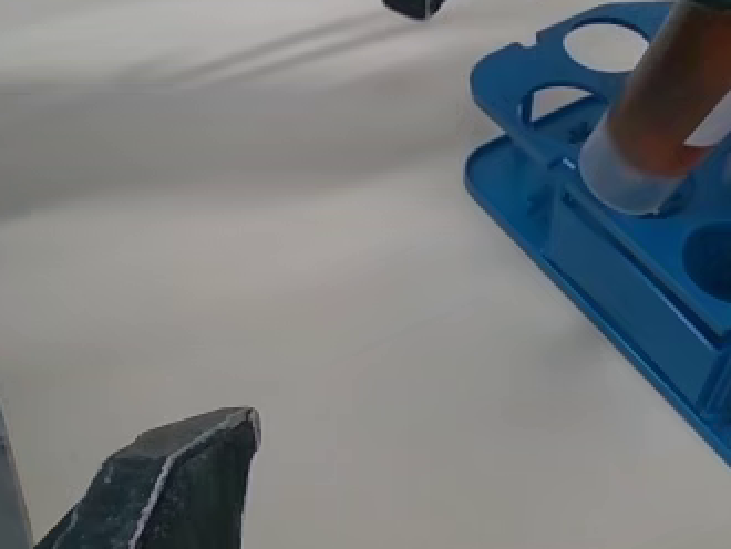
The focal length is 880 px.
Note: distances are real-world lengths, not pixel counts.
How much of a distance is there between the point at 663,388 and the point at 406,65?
160 mm

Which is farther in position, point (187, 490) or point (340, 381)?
point (340, 381)

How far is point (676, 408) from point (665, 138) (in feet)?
0.258

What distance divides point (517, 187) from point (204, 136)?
11.1 cm

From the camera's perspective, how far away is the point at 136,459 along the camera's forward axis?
0.255 feet

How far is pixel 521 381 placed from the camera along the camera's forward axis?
25.1 cm

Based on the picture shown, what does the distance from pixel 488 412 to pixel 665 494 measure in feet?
0.176

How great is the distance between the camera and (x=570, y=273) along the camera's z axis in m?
0.262

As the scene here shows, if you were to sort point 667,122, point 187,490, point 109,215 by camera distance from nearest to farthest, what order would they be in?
point 187,490 → point 667,122 → point 109,215

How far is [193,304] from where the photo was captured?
272 mm

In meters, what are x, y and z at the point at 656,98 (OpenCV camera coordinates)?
(0.070, -0.042, 0.209)

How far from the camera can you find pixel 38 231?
292 millimetres

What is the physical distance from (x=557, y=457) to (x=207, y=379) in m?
0.102

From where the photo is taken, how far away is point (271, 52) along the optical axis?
34.4 centimetres

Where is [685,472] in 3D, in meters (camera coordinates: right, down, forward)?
(0.088, 0.055, 0.231)

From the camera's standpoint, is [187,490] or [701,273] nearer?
[187,490]

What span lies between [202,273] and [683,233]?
5.70 inches

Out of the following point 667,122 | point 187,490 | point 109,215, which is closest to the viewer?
point 187,490

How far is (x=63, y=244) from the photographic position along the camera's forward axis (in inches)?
11.36

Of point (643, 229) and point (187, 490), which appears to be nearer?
point (187, 490)

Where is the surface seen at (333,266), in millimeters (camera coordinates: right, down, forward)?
(-10, -2, 279)

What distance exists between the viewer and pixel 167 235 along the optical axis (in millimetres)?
289

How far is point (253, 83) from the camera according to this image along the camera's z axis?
333mm
